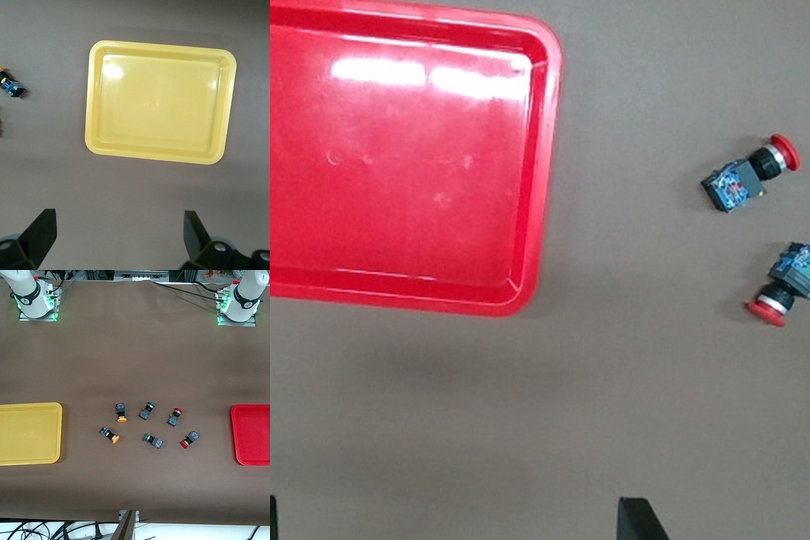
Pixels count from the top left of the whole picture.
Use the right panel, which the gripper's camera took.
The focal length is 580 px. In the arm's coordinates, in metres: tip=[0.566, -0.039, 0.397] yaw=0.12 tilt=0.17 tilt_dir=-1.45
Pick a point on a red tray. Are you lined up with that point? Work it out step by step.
Red tray: pixel (361, 143)
Where the gripper would land: (474, 249)
Error right in the picture ≈ -0.101 m
Error up in the picture ≈ 0.102 m
Picture right, in the arm's axes = (cos(yaw), sin(yaw)) = (cos(0.12), sin(0.12)) = (0.993, 0.120)
Picture up, in the arm's axes = (-sin(yaw), cos(yaw)) = (-0.120, 0.993)
Move = error right * picture right + error up * picture up = -0.101 * (0.993, 0.120) + 0.102 * (-0.120, 0.993) = (-0.113, 0.089) m
New position = tip + move = (0.566, -0.039) + (-0.113, 0.089) = (0.453, 0.050) m
Length of the move = sqrt((-0.113)^2 + 0.089^2) = 0.144 m
Lined up (within 0.02 m)? 0.144 >= 0.02, so no
